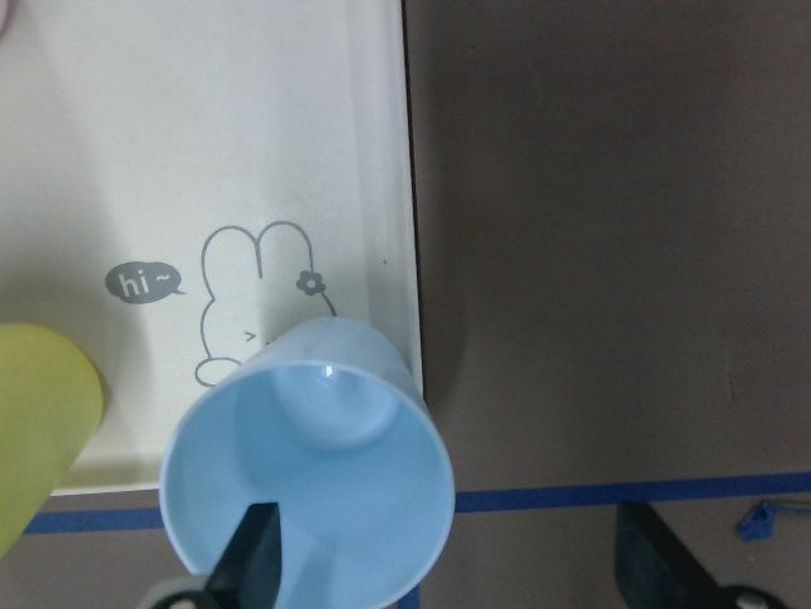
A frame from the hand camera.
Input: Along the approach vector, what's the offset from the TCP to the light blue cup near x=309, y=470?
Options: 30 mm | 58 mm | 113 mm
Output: 58 mm
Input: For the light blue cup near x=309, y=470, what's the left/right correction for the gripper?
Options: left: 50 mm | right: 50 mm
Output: left: 50 mm
